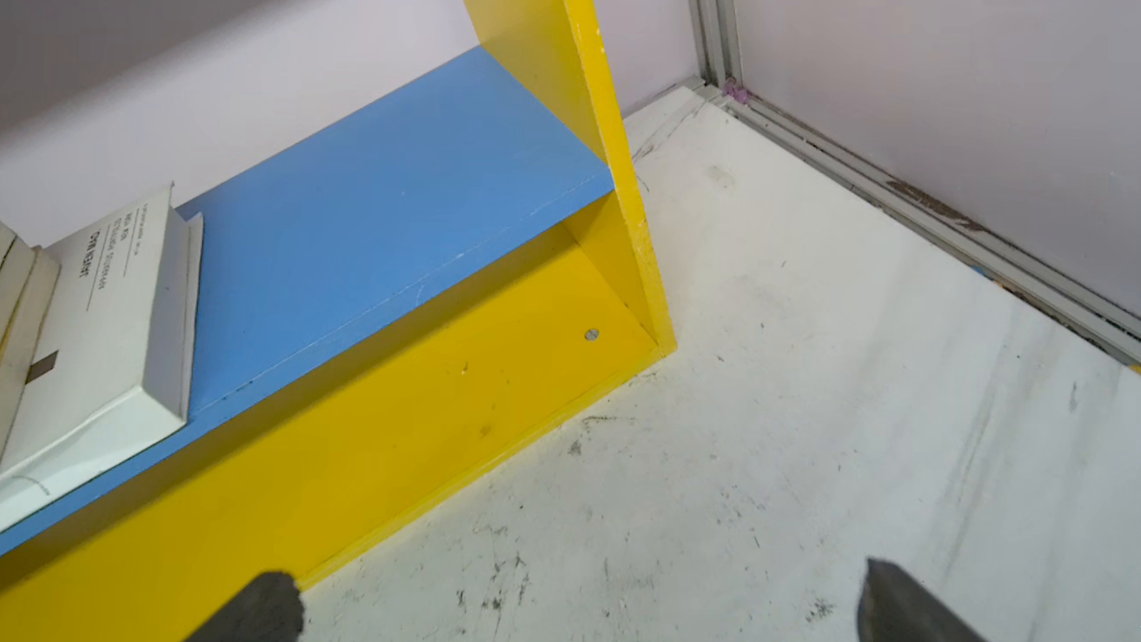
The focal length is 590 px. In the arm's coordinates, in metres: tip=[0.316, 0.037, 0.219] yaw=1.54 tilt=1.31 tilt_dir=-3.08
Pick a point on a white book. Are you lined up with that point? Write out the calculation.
White book: at (108, 333)
Spot straight below the gripper: below the picture
Gap right in the picture ≈ -0.225 m
Gap up in the picture ≈ 0.140 m
Picture right, in the arm's axes = (cos(yaw), sin(yaw)) = (cos(1.54), sin(1.54)) = (0.031, 1.000)
Picture up, in the arm's axes = (-sin(yaw), cos(yaw)) = (-1.000, 0.031)
Move = gap right × picture right + gap up × picture up = -0.225 × (0.031, 1.000) + 0.140 × (-1.000, 0.031) = (-0.147, -0.221) m
New position = tip + move = (0.316, 0.037) + (-0.147, -0.221) = (0.169, -0.184) m
Distance to move = √((-0.147)² + (-0.221)²) = 0.265 m
Lined up (within 0.02 m)? 0.265 ≥ 0.02, so no
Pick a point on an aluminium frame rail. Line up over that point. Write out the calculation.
Aluminium frame rail: at (1098, 307)
Spot straight below the gripper: below the picture
Gap right in the picture ≈ 0.233 m
Gap up in the picture ≈ 0.183 m
Picture right, in the arm's axes = (cos(yaw), sin(yaw)) = (cos(1.54), sin(1.54)) = (0.031, 1.000)
Picture up, in the arm's axes = (-sin(yaw), cos(yaw)) = (-1.000, 0.031)
Move = gap right × picture right + gap up × picture up = 0.233 × (0.031, 1.000) + 0.183 × (-1.000, 0.031) = (-0.176, 0.239) m
New position = tip + move = (0.316, 0.037) + (-0.176, 0.239) = (0.140, 0.276) m
Distance to move = √((-0.176)² + 0.239²) = 0.297 m
Lined up before moving (within 0.02 m)? 0.297 ≥ 0.02, so no
